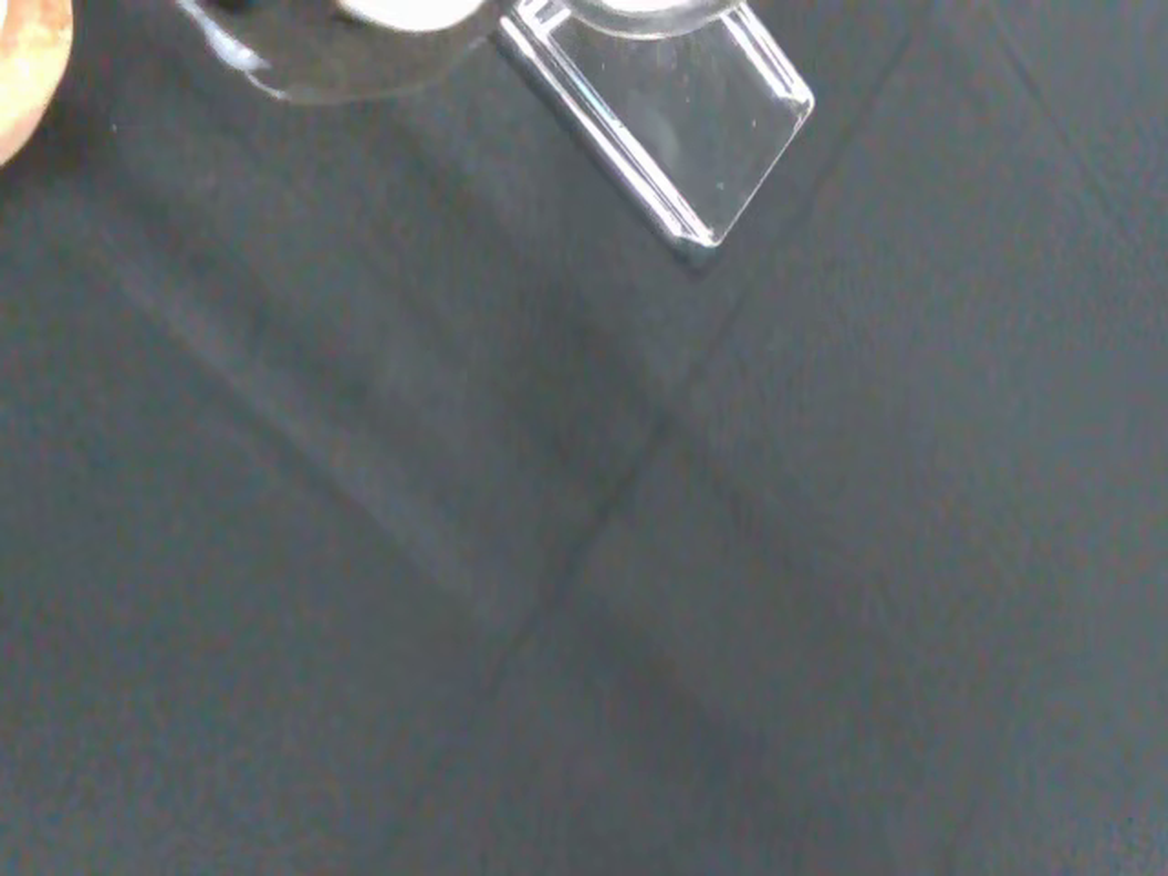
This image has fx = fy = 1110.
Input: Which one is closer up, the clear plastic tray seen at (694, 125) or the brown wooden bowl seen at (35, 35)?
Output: the brown wooden bowl
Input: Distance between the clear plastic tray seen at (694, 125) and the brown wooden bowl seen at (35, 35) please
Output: about 0.235 meters
